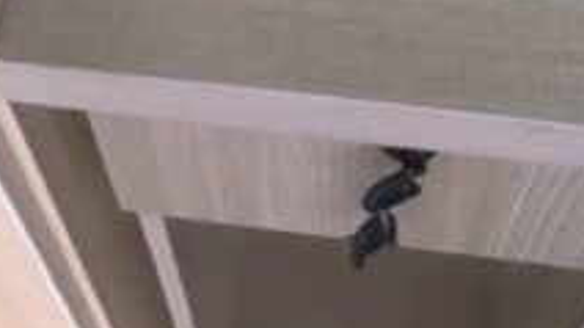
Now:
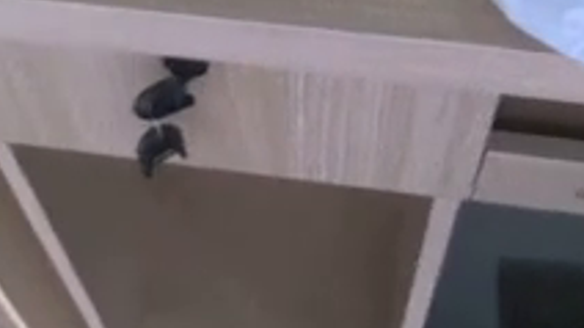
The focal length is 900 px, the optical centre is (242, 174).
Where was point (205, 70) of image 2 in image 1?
[428, 159]
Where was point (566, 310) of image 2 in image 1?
out of view
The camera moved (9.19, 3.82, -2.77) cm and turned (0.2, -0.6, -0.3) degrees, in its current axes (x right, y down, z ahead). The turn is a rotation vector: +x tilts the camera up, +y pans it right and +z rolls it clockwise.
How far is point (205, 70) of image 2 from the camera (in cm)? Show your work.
In image 1: (428, 159)
Lens distortion: small
Corrected for the turn = (428, 159) rotated by (-0.2, 0.6, 0.3) degrees = (438, 163)
Disparity in x = 438 - 205 = 233 px
Pixels from centre = 438 - 242 = 196 px
Depth = (focal length · move right - pixels from centre · move ahead) / disparity = (900 · 9.19 - 196 · (-2.77)) / 233 = (8271 - (-542.92)) / 233 = 8813.92 / 233 = 37.8 cm
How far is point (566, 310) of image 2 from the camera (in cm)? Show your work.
In image 1: out of view, so can't triangulate
Depth ≈ 91.3 cm
